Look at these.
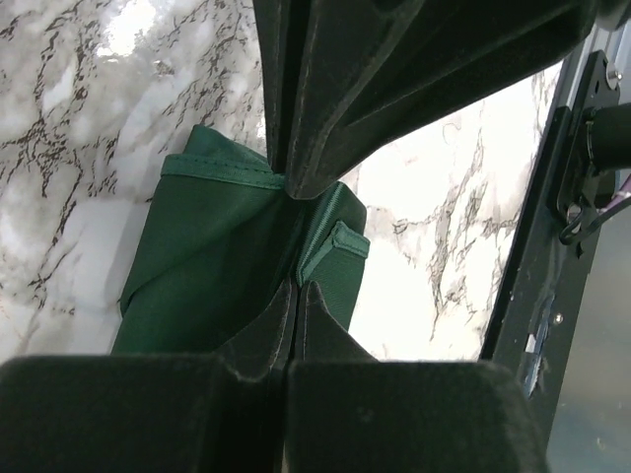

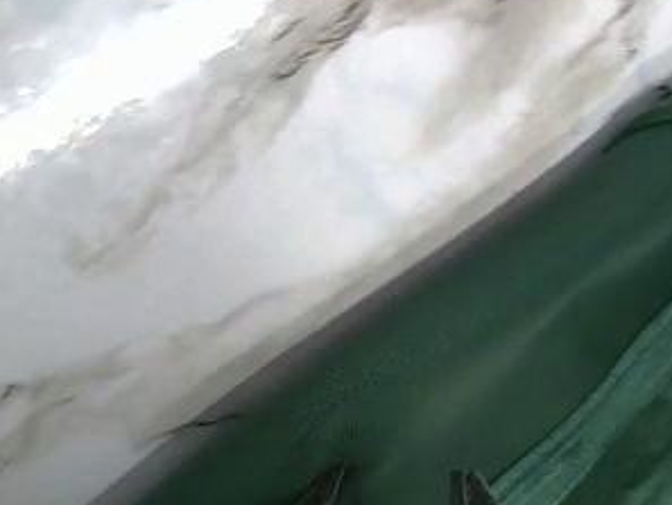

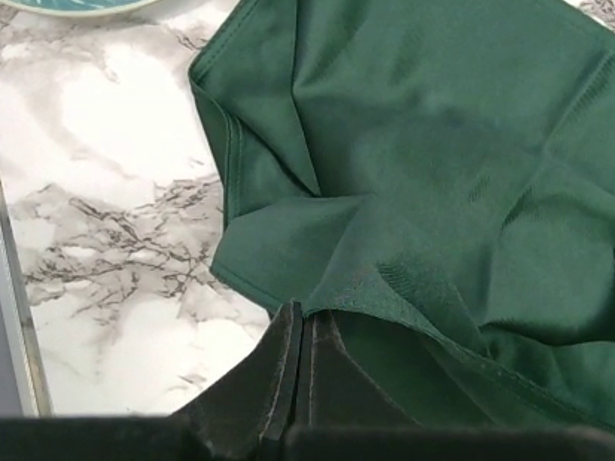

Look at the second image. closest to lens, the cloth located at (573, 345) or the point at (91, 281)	point at (91, 281)
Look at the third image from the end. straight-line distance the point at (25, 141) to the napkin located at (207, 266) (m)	0.074
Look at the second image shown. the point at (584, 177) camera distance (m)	0.179
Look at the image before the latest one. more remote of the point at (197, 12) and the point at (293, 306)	point at (293, 306)
